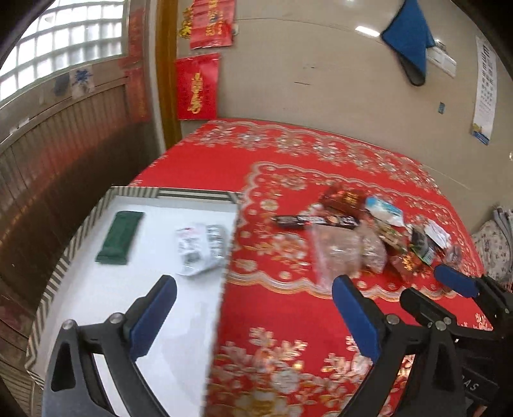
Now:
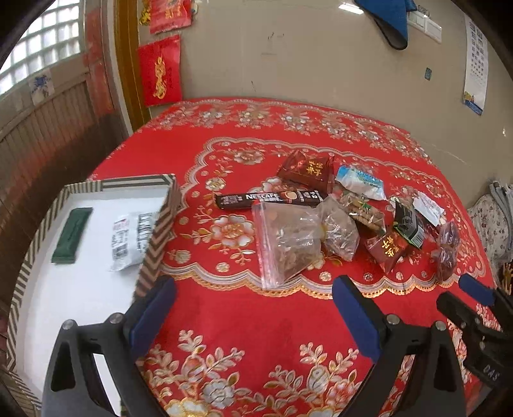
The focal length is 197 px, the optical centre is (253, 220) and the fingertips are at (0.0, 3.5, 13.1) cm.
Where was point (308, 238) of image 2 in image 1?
[352, 254]
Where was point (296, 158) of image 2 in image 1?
[336, 188]
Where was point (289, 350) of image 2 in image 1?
[341, 341]
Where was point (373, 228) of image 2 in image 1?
[396, 248]
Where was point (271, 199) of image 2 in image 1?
[319, 221]
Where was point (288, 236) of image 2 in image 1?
[338, 252]
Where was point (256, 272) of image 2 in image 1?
[312, 280]
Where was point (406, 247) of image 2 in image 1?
[420, 264]
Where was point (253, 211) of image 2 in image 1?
[305, 230]
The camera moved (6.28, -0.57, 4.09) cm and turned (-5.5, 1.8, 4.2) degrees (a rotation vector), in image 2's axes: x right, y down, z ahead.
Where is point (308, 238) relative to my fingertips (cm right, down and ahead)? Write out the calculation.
In image 1: (352, 254)
Lens distortion: too large to triangulate
Estimated depth ≈ 16.8 cm
Right of the camera = (x − centre x) × depth ÷ focal length = (308 − 253) × 16.8 ÷ 197 = 4.7 cm
Down from the camera = (y − centre y) × depth ÷ focal length = (238 − 220) × 16.8 ÷ 197 = 1.5 cm
Offset = (right, down, depth) − fingertips = (4.7, 1.5, 16.8) − (0.0, 3.5, 13.1) = (4.7, -2.0, 3.7) cm
Between the fingers? no
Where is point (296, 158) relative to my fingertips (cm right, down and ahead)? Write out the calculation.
In image 1: (336, 188)
Lens distortion: too large to triangulate
Estimated depth ≈ 25.2 cm
Right of the camera ≈ 5.8 cm
Down from the camera ≈ -8.4 cm
Offset = (right, down, depth) − fingertips = (5.8, -8.4, 25.2) − (0.0, 3.5, 13.1) = (5.8, -11.9, 12.1) cm
Between the fingers? no
